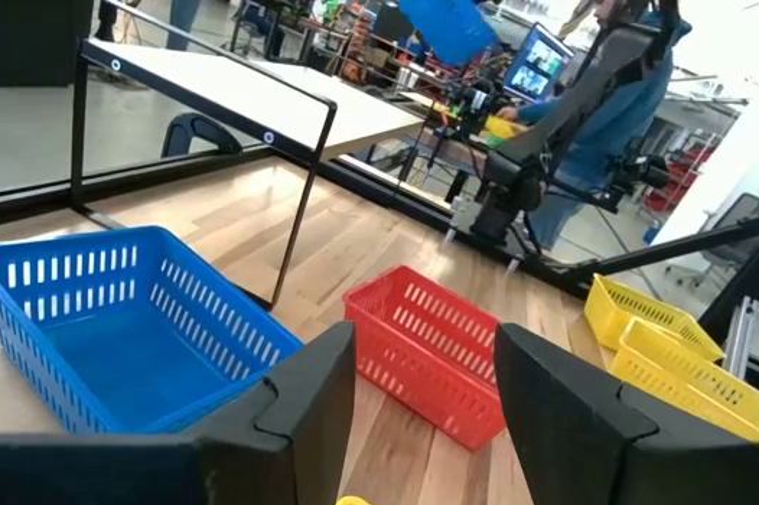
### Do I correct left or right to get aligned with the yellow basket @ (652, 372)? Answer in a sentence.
Compared with the jaws, the yellow basket @ (652, 372) is off to the right.

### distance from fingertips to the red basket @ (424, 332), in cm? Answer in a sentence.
The Euclidean distance from the gripper fingertips to the red basket @ (424, 332) is 33.0 cm.

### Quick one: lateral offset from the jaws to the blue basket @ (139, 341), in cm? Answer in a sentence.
The left/right gap between the gripper fingers and the blue basket @ (139, 341) measures 17.7 cm left.

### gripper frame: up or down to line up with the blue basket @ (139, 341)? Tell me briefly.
Go down.

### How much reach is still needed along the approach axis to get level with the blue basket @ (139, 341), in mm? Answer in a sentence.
The along-axis distance from the fingertips to the blue basket @ (139, 341) works out to 174 mm.

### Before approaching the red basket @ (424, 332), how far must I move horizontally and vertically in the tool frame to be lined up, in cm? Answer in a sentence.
It's 2.0 cm right and 15.3 cm down in the gripper's frame.

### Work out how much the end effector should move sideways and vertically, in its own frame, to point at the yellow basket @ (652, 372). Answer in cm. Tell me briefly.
Move 25.3 cm right and 20.8 cm down.

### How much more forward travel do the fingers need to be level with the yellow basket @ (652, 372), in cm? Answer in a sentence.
Along the gripper's pointing direction, the yellow basket @ (652, 372) lies ahead of the fingertips by 30.8 cm.

